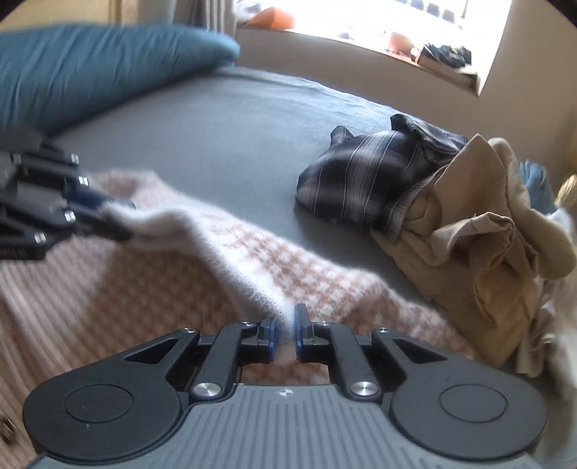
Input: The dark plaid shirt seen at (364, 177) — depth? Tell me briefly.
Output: About 0.272 m from the camera.
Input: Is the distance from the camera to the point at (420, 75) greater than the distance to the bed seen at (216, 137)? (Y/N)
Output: Y
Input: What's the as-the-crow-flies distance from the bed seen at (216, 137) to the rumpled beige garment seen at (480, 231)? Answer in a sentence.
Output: I get 0.393 m.
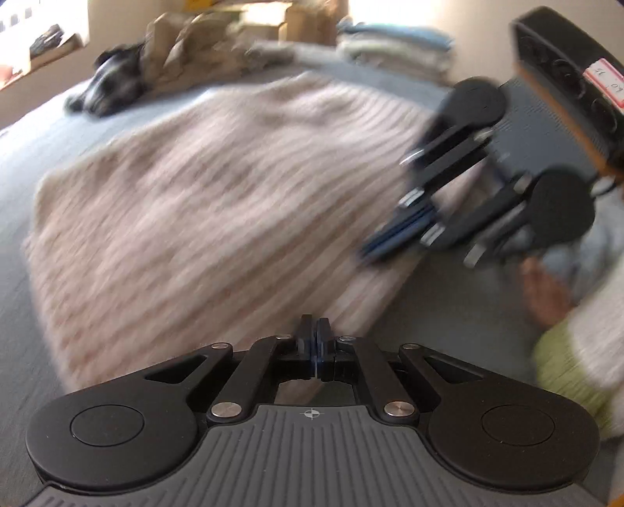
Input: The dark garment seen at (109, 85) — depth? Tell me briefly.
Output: About 0.342 m from the camera.
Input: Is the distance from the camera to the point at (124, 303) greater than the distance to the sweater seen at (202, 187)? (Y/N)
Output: N
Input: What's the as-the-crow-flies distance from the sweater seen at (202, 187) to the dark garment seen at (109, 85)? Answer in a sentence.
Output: I get 0.400 m.
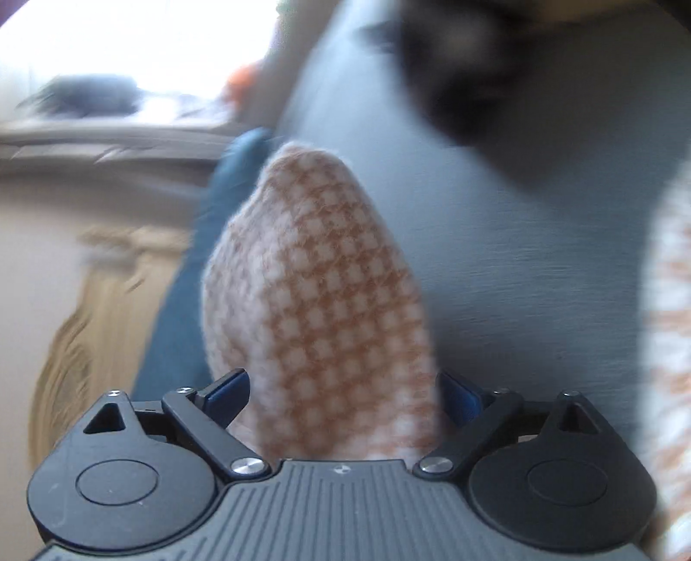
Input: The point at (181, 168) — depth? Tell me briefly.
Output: About 1.281 m from the camera.
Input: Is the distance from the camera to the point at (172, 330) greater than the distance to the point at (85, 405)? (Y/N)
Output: N
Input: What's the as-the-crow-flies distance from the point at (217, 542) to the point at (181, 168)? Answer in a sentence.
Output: I get 1.585 m.
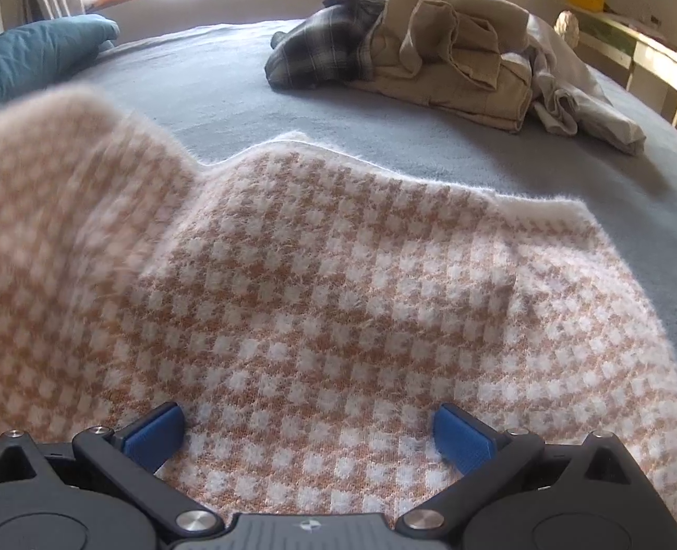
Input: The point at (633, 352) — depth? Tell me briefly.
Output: About 0.146 m from the camera.
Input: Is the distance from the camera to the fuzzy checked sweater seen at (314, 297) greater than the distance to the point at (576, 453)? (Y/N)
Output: Y
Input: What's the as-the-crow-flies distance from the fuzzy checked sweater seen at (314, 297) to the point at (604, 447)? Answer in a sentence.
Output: I get 0.121 m.
